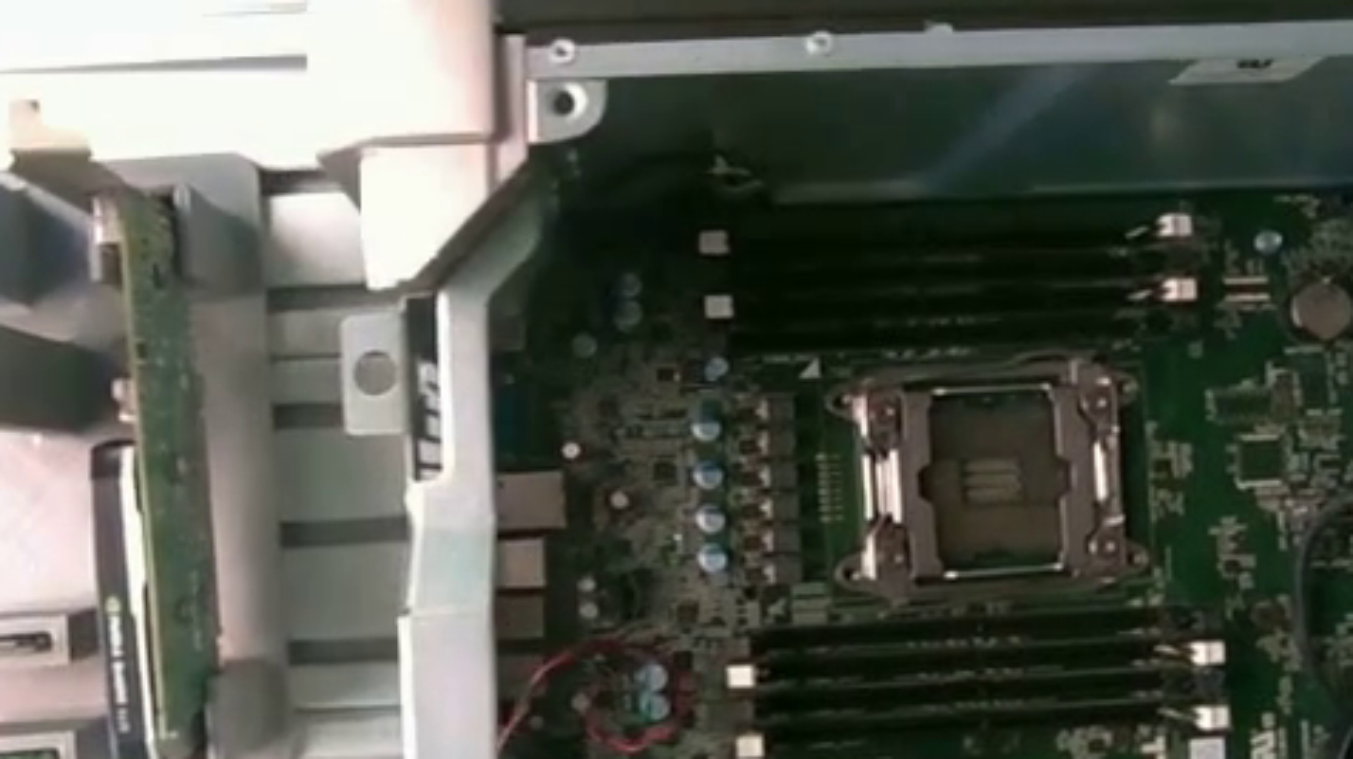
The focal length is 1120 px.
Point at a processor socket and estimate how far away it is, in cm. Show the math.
Pixel: (990, 470)
Endpoints: (862, 488), (1120, 470)
Size in the image = sqrt((1120 - 862)**2 + (488 - 470)**2) = 259 px
Actual size ~ 8.5 cm
Distance from the camera = focal length * actual size / size in the image = 1120 * 8.5 / 259 = 36.8 cm
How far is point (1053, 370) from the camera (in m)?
0.365
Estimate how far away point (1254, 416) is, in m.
0.369
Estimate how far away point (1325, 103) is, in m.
0.285
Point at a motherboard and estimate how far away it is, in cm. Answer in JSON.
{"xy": [902, 507], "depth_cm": 35.6}
